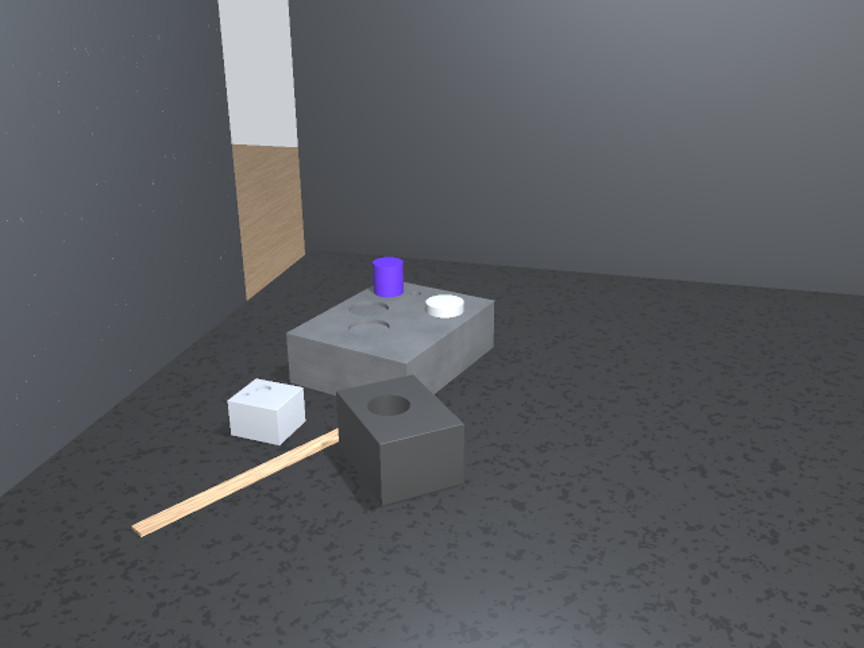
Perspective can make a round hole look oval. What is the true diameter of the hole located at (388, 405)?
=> 4.4 cm
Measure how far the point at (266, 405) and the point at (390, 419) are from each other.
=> 15.9 cm
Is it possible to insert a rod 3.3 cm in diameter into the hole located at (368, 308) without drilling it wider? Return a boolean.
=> True
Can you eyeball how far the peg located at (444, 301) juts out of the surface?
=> 1.2 cm
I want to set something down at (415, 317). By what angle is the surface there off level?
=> 0°
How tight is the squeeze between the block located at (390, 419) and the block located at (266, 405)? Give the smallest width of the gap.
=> 6.2 cm
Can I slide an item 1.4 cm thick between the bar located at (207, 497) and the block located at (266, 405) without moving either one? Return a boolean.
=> True
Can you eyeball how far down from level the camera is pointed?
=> 23°
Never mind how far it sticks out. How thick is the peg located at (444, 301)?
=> 4.9 cm
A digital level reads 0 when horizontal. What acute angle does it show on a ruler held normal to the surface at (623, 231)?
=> 0°
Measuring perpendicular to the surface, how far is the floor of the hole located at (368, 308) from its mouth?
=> 0.6 cm
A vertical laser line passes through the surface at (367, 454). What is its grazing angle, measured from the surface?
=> 0°
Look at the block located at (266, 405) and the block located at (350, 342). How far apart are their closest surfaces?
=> 6.8 cm
